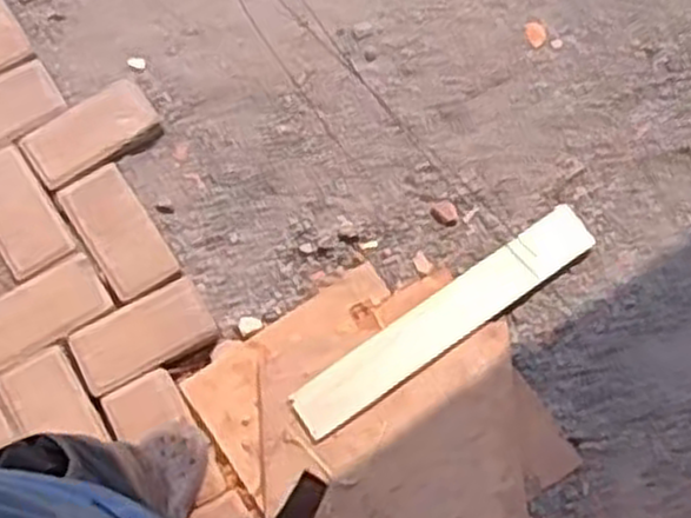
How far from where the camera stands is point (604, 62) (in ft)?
5.150

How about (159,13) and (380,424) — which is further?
(159,13)

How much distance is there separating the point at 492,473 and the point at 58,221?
769 millimetres

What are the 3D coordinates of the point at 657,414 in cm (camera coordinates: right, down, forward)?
(47.9, 24.0, 141.6)

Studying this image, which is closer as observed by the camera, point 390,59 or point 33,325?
point 33,325

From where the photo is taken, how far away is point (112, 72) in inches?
59.97

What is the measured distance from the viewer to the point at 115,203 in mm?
1454

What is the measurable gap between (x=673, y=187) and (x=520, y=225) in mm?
264

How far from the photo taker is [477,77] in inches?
61.35

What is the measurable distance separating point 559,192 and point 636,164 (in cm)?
13.9

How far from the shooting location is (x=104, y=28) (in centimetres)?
154.7

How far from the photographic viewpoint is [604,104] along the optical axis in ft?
5.084

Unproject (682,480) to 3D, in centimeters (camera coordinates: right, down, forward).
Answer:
(50.7, 33.4, 138.8)

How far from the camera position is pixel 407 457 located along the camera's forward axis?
4.576 ft

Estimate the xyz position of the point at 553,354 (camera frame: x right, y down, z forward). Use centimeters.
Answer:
(32.4, 14.9, 143.3)

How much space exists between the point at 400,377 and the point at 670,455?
1.393 ft

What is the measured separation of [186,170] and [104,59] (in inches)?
9.62

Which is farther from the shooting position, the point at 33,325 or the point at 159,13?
the point at 159,13

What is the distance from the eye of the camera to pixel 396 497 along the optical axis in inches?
54.22

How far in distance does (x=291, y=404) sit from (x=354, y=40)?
0.617 m

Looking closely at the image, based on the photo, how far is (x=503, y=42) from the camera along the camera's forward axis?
1566 millimetres
